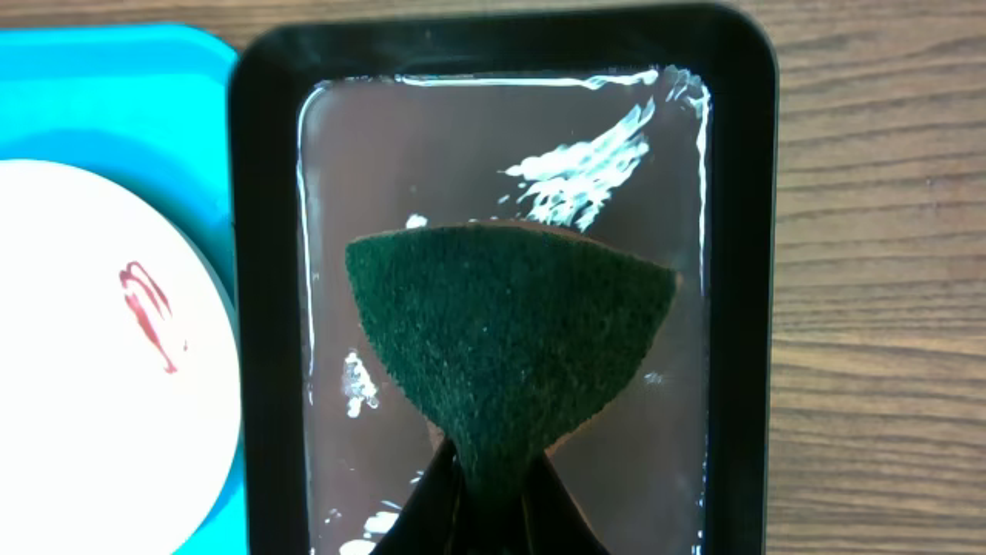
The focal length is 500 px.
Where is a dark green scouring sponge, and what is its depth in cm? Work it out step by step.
Pixel: (512, 313)
Endpoints: (404, 389), (614, 251)
Span in the image = √((614 − 404)² + (389 − 251)²) = 251 px
Physical span ≈ 4.1 cm
Distance from the camera = focal length × physical span ÷ span in the image = 500 × 4.1 ÷ 251 = 8.2 cm
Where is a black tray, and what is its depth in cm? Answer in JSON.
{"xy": [700, 37], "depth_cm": 17.4}
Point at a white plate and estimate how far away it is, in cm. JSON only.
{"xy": [120, 406], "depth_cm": 22.6}
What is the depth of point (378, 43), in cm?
18.6
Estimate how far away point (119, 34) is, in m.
0.209
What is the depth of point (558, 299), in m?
0.080
